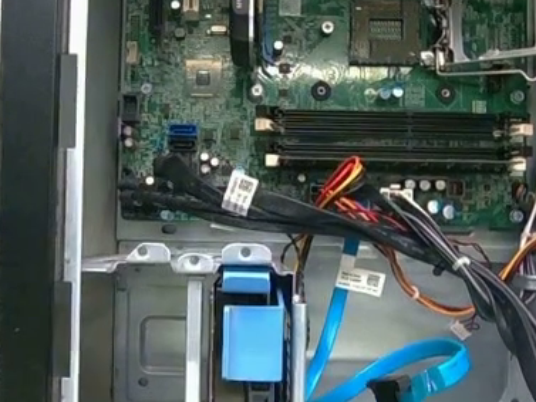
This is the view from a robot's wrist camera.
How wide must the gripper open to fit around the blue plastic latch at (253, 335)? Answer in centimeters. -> 2.1
